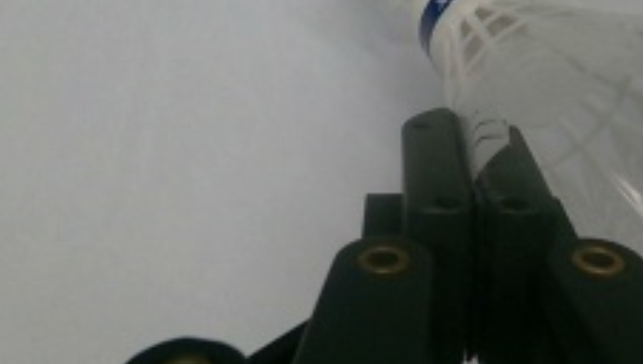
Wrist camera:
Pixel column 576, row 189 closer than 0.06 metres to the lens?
no
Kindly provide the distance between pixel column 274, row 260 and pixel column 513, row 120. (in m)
0.081 metres
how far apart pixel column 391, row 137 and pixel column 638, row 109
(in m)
0.067 metres
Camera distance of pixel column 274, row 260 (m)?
0.166 metres
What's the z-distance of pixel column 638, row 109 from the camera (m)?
0.116 metres
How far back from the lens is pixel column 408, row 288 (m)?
0.068 metres
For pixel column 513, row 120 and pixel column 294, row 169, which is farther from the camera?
pixel column 294, row 169
